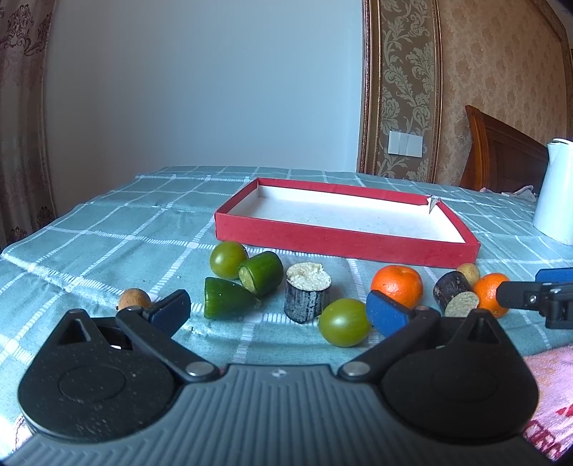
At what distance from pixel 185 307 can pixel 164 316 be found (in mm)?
24

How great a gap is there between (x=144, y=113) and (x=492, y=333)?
39.82 inches

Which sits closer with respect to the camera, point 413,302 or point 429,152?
point 413,302

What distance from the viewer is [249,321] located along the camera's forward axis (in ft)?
0.62

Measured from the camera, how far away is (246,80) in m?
0.82

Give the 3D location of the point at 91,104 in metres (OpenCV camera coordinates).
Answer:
(-0.686, -0.450, 0.724)

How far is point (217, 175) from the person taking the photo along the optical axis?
0.65m

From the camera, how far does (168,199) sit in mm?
442

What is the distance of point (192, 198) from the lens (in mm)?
450

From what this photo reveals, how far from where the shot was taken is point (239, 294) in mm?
185

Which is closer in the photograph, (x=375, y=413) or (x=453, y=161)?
(x=375, y=413)

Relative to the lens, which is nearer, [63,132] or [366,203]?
[366,203]

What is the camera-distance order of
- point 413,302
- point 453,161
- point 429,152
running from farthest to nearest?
point 453,161 → point 429,152 → point 413,302

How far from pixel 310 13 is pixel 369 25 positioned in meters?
0.22

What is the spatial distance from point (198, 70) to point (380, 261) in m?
0.86

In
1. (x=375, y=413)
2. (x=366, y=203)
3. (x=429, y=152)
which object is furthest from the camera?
(x=429, y=152)

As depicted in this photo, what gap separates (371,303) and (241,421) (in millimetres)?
104

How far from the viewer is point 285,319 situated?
0.19m

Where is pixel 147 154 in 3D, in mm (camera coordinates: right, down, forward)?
(-468, -261, 850)

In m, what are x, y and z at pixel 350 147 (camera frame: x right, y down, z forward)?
(0.266, -0.294, 0.938)

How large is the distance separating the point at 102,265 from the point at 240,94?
77.8 centimetres

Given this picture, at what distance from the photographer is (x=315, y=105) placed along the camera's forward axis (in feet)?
2.88

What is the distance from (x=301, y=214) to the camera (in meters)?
0.39
